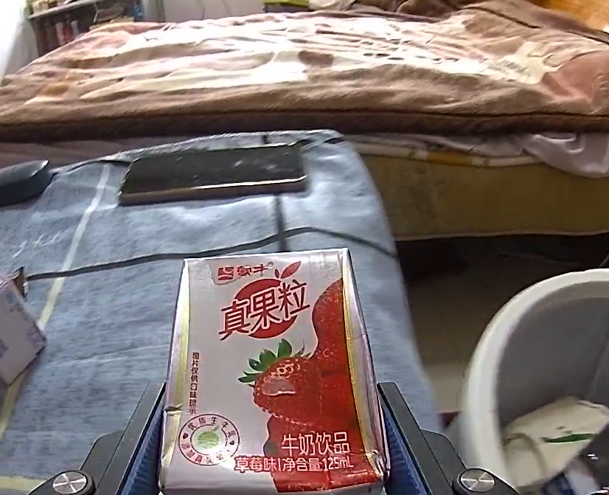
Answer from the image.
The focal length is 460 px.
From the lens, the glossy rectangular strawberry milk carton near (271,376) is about 10.5 centimeters away.
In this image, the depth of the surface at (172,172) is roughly 37.9 centimeters.
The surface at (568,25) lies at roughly 118.0 centimeters from the camera.
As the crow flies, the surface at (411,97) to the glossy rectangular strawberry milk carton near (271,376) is 73.6 centimeters.
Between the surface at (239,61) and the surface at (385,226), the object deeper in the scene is the surface at (239,61).
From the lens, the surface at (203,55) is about 111.8 centimeters away.
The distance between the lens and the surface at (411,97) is 75.1 centimeters.
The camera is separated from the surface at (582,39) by 97.3 centimeters.
